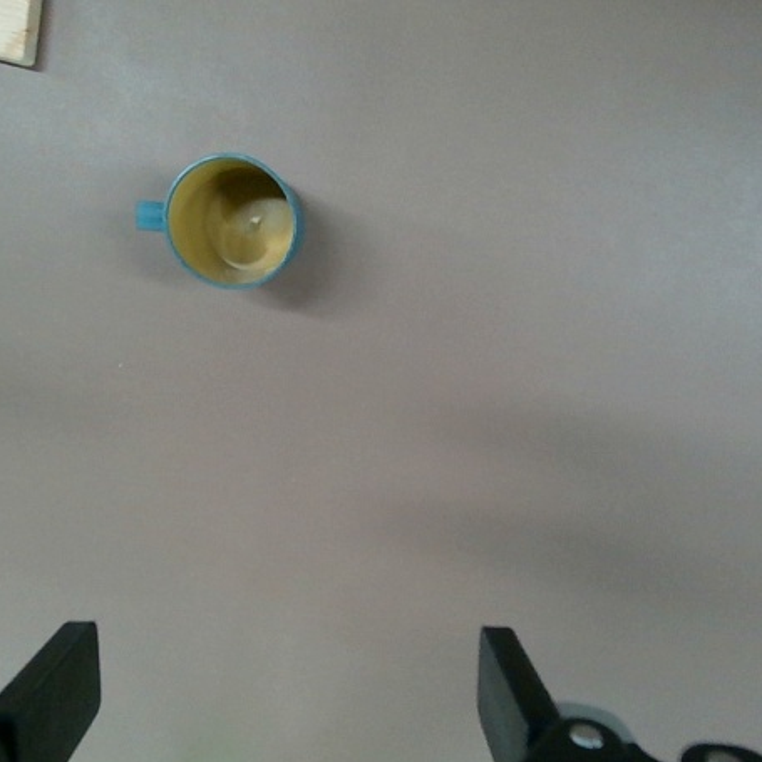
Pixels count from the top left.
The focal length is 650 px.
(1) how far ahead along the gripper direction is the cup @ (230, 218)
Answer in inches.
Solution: Looks like 13.6 in.
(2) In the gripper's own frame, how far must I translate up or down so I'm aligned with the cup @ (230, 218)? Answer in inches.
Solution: It's 6.3 in up in the gripper's frame.
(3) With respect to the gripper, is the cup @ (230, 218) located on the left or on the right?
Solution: Left!
